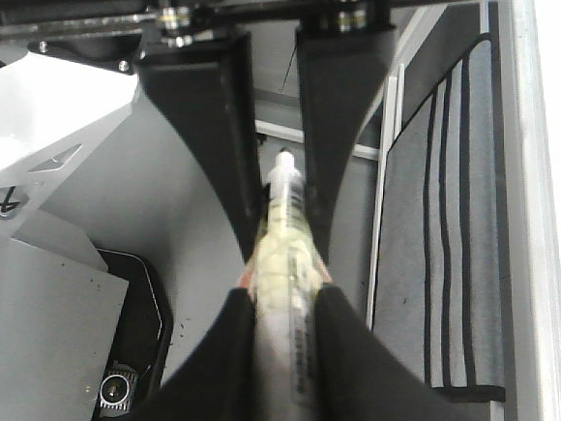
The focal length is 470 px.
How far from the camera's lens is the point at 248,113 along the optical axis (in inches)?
5.01

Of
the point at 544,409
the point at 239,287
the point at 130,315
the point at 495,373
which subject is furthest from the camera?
the point at 130,315

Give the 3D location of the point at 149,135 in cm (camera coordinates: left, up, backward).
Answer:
(33.4, 19.0, -120.6)

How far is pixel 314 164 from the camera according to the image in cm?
12.0

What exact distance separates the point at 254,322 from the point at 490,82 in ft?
1.597

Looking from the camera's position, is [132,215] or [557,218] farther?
[132,215]

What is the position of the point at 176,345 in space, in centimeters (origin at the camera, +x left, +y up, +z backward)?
(22.3, -28.8, -103.5)

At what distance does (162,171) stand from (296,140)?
34.5cm

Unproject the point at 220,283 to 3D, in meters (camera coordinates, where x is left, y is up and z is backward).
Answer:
(0.139, -0.167, -1.099)

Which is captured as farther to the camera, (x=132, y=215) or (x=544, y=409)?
(x=132, y=215)

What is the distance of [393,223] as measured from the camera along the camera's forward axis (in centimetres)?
67.5

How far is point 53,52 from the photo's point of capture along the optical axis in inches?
16.35

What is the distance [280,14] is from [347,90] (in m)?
0.022

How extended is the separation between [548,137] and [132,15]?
34.0 centimetres

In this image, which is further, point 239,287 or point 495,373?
point 495,373

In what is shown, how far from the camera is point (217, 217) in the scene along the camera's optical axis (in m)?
1.158

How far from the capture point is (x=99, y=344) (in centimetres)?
79.0

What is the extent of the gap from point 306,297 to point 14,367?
0.578 meters

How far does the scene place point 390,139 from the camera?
0.828 m

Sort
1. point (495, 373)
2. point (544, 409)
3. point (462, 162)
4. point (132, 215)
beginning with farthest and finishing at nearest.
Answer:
point (132, 215), point (462, 162), point (495, 373), point (544, 409)

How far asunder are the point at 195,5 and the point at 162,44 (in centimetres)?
1.3

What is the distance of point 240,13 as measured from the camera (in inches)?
4.13

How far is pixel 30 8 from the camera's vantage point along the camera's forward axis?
109mm
